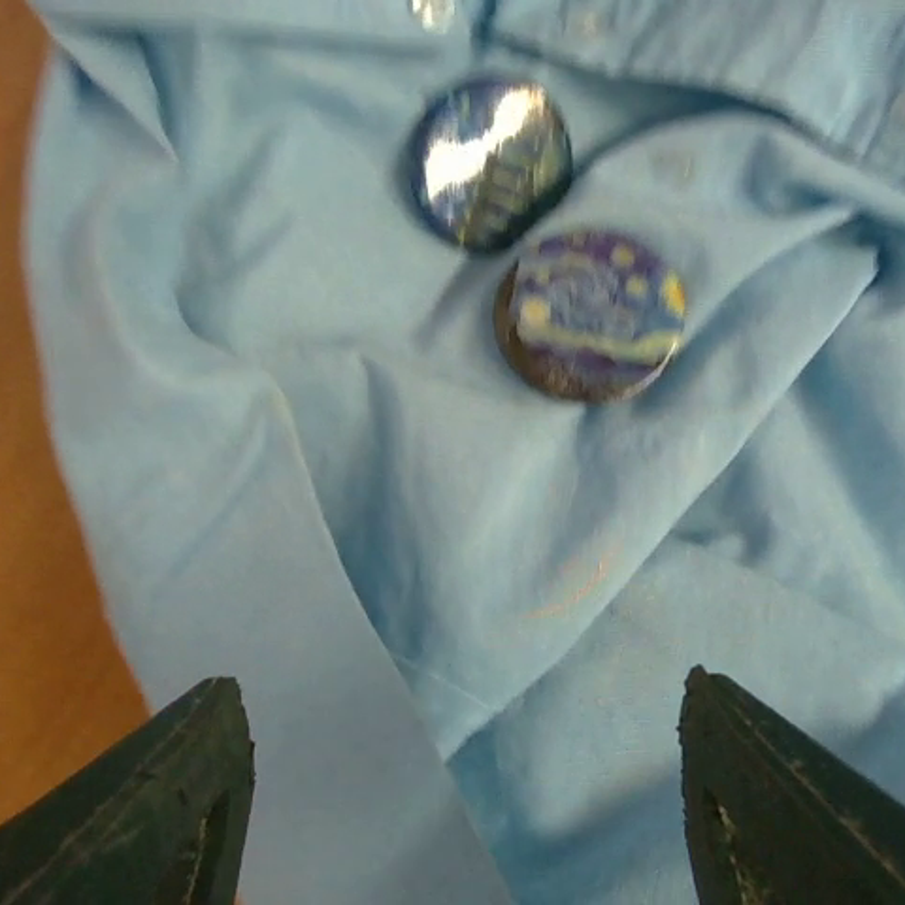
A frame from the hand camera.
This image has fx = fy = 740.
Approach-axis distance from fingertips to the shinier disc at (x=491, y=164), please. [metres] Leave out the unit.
0.134

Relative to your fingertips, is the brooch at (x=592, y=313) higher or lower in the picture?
higher

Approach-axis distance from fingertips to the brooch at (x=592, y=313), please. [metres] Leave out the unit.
0.097

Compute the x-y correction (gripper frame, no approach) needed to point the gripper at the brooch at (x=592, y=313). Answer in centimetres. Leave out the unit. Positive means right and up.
[3.0, 3.0]

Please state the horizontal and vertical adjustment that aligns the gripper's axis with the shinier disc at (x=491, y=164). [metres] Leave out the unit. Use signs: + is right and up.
[0.007, 0.060]

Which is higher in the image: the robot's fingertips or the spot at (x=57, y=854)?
the robot's fingertips

